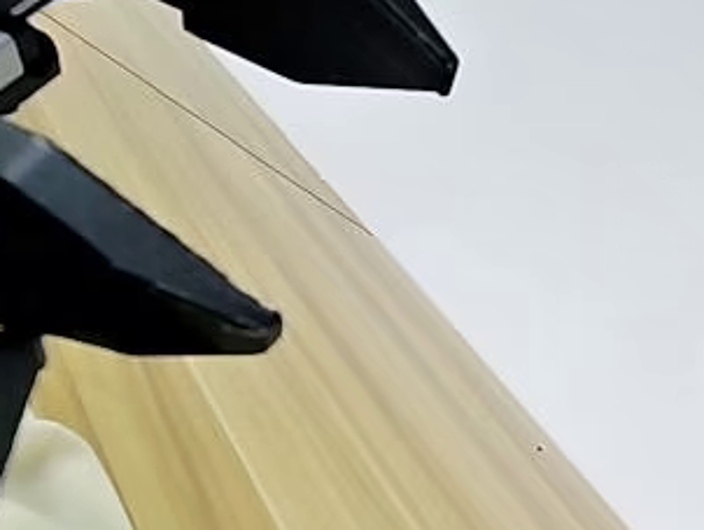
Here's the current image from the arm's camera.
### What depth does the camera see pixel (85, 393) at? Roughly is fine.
about 0.26 metres

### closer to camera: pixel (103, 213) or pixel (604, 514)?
pixel (103, 213)

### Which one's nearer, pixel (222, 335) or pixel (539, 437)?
pixel (222, 335)

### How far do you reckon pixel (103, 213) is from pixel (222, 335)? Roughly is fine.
about 0.02 metres

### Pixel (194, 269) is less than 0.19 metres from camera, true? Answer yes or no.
yes

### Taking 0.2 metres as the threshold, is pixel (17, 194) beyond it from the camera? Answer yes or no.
no

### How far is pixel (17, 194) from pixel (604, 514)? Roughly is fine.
about 0.60 metres

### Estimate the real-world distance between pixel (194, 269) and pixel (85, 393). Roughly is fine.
about 0.20 metres

